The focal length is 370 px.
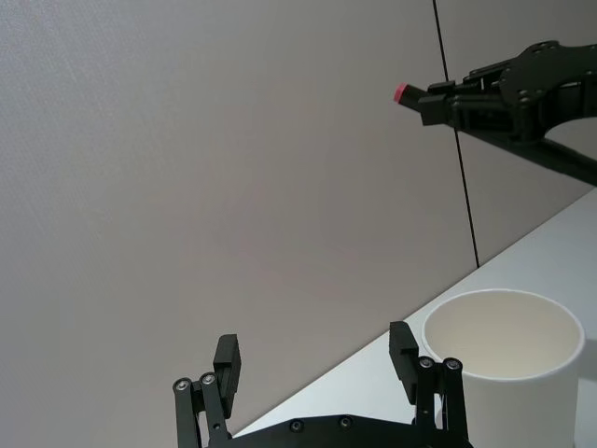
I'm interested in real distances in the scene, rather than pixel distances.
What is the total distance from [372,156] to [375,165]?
1.0 cm

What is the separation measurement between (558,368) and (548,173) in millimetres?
469

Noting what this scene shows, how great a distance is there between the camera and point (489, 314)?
0.845ft

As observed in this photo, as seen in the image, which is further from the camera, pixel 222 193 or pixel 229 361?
pixel 222 193

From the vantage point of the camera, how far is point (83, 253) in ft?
0.887

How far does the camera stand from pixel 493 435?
0.211m

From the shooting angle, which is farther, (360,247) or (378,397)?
(360,247)

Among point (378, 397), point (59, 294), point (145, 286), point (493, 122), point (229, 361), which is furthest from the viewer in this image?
point (378, 397)

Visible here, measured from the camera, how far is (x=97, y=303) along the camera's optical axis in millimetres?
279

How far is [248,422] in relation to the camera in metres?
0.351

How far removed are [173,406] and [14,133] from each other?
9.63 inches

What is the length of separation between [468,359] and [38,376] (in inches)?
12.14

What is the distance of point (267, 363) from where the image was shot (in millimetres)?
356

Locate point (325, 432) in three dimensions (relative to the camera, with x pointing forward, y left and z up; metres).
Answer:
(0.113, -0.008, -0.066)

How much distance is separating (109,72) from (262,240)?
0.589ft

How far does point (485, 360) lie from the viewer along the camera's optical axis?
10.19 inches

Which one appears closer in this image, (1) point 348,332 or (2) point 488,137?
(2) point 488,137

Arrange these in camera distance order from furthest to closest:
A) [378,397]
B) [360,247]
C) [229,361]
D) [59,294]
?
1. [360,247]
2. [378,397]
3. [59,294]
4. [229,361]

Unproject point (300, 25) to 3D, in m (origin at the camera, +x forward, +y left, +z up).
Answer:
(0.332, -0.001, 0.175)

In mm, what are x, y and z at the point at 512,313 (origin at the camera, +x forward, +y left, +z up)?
(251, -146, -65)

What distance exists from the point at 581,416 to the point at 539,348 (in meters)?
0.094

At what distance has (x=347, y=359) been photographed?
1.293 feet

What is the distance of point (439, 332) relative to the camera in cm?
24.1
